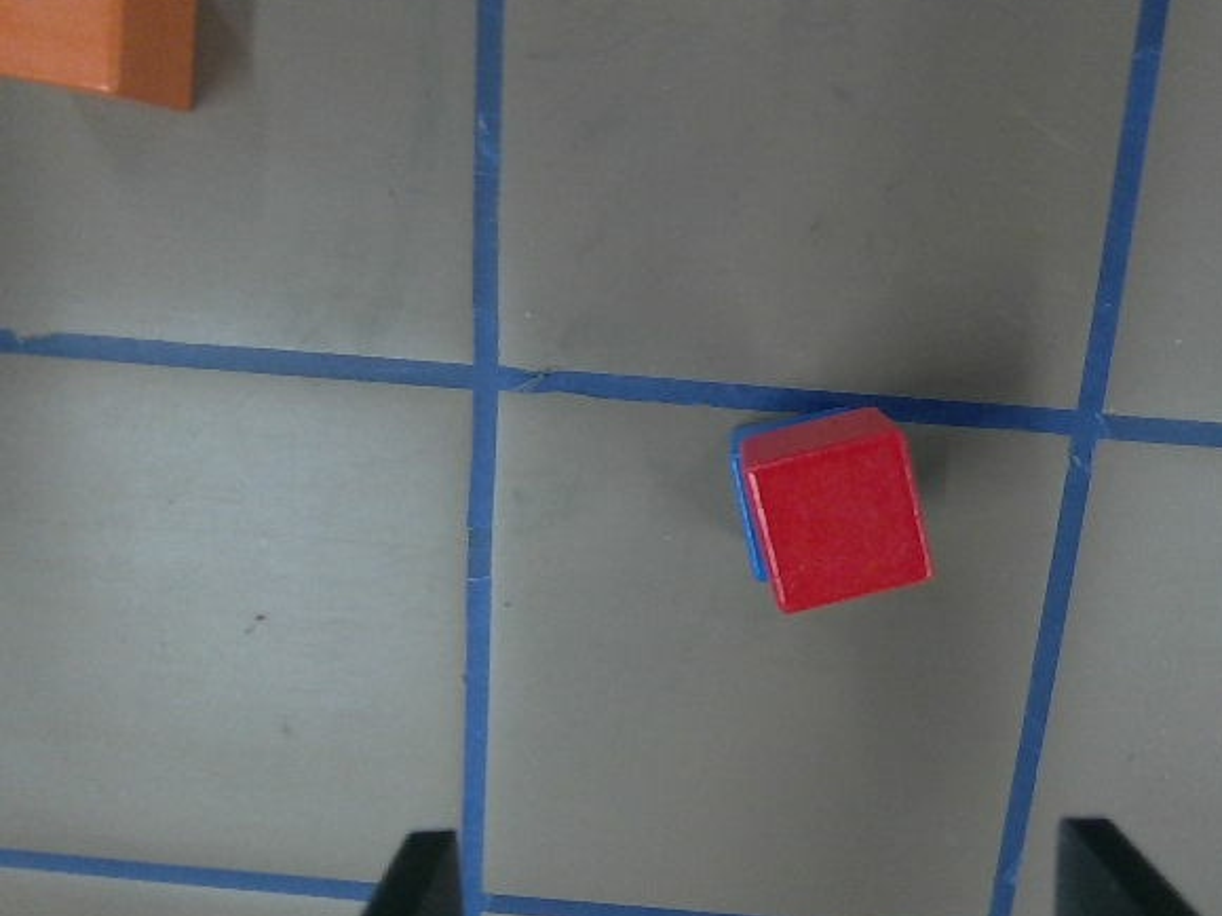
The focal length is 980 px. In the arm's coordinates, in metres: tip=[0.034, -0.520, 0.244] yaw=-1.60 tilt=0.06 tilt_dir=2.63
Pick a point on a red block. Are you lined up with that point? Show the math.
Red block: pixel (832, 492)
Spot straight below the gripper: (728, 532)
Gap right in the image ≈ 0.031 m
Gap up in the image ≈ 0.032 m
Image right, in the arm's axes = (cos(yaw), sin(yaw)) = (cos(-1.60), sin(-1.60)) = (-0.029, -1.000)
Image up, in the arm's axes = (-sin(yaw), cos(yaw)) = (1.000, -0.029)
Move = gap right × image right + gap up × image up = 0.031 × (-0.029, -1.000) + 0.032 × (1.000, -0.029) = (0.031, -0.032) m
Target = tip + move = (0.034, -0.520) + (0.031, -0.032) = (0.065, -0.552) m
Distance to move = √(0.031² + (-0.032)²) = 0.045 m
Lined up (within 0.02 m)? 0.045 ≥ 0.02, so no
